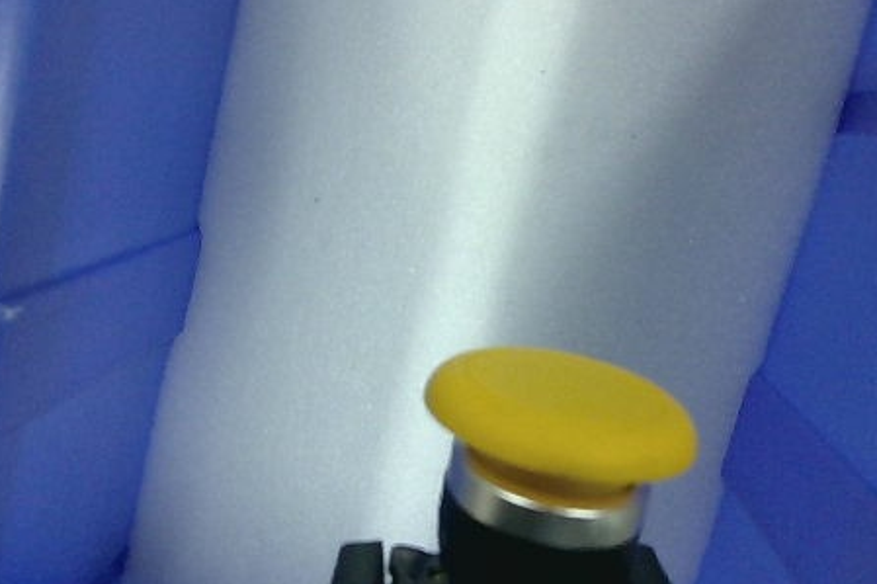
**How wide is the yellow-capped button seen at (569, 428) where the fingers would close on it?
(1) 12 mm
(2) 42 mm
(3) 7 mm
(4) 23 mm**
2

